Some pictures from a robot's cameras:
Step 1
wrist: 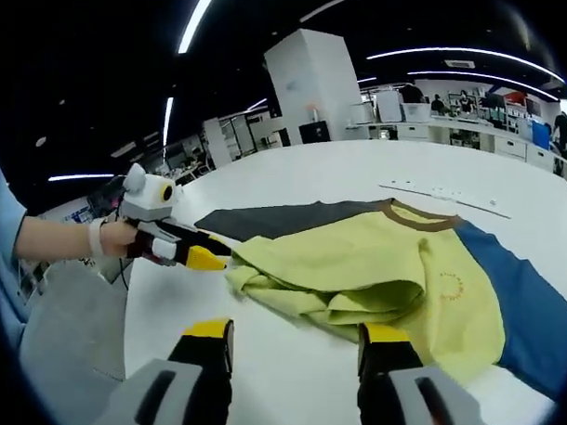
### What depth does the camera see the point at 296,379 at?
11.3 cm.

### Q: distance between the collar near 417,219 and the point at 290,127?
319.3 cm.

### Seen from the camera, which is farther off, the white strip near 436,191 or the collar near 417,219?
The white strip.

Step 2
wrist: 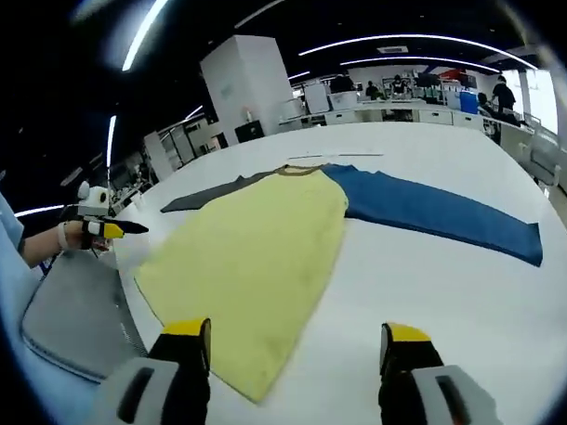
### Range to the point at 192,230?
36.4 cm.

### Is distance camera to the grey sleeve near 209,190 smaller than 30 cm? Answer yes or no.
No.

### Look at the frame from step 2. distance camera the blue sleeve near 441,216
19.1 cm.

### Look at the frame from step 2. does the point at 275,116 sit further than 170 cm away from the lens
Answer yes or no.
Yes.

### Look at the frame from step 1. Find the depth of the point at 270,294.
18.9 cm.

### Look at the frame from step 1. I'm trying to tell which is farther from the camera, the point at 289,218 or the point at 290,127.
The point at 290,127.

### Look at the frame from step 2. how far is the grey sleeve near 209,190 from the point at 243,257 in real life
39.6 cm.

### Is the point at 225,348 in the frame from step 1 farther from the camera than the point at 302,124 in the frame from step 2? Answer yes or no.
No.

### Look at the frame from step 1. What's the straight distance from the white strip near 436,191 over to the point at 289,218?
29.6 cm.

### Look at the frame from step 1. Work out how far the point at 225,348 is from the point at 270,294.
12.1 cm.

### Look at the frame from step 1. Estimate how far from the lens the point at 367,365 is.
5.9 cm.

